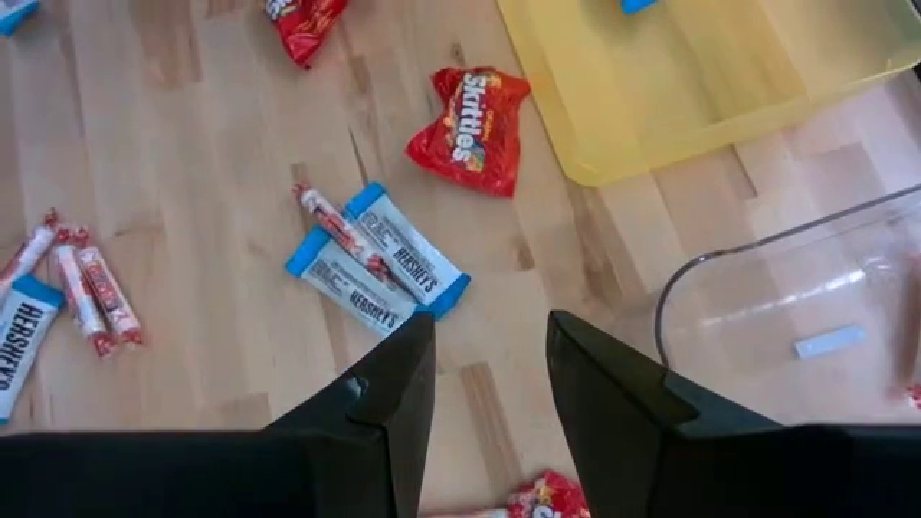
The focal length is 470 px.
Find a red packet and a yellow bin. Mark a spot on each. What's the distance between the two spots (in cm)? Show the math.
Red packet: pixel (465, 148), depth ≈ 28.6 cm
Yellow bin: pixel (664, 84), depth ≈ 30.4 cm
Offset across the image ≈ 13.8 cm
Depth offset = 30.4 − 28.6 = 1.8 cm
Total distance = √(offset across the image² + depth offset²) = √(13.8² + 1.8²) = 13.9 cm
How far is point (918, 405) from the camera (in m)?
0.255
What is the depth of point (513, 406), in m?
0.267
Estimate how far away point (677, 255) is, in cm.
28.1
